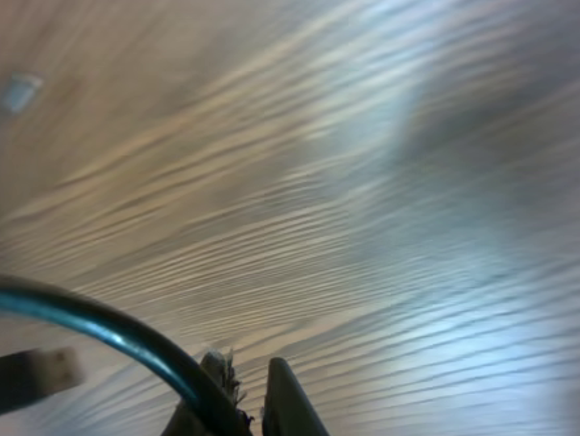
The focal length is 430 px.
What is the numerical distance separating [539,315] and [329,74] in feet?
0.578

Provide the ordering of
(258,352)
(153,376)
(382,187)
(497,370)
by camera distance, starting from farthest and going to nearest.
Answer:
1. (153,376)
2. (258,352)
3. (497,370)
4. (382,187)

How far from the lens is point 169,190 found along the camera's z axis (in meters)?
0.292

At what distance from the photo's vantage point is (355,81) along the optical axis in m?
0.228

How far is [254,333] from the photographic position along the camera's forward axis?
12.47 inches

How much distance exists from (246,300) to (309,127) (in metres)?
0.135

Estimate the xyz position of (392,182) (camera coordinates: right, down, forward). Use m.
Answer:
(0.057, -0.020, 0.242)

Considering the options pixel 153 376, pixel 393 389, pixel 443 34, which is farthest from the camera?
pixel 153 376

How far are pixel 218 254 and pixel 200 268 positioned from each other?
21mm

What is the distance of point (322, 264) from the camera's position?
276 mm

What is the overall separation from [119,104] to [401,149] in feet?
0.604

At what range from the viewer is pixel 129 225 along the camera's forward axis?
1.036 ft

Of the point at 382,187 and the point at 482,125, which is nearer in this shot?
the point at 482,125

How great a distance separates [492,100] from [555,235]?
0.077 m

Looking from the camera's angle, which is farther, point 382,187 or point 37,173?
point 37,173

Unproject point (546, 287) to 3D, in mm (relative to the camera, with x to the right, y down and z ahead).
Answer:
(138, 38, 238)

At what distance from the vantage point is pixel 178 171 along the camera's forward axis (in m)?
0.284

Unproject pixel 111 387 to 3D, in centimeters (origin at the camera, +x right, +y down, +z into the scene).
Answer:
(-17.5, 16.6, 40.3)

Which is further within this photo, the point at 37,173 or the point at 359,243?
the point at 37,173

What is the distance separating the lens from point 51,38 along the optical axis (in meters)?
0.276

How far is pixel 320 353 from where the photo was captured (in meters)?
0.304

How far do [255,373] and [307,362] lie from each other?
4.7 centimetres

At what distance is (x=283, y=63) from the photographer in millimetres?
236
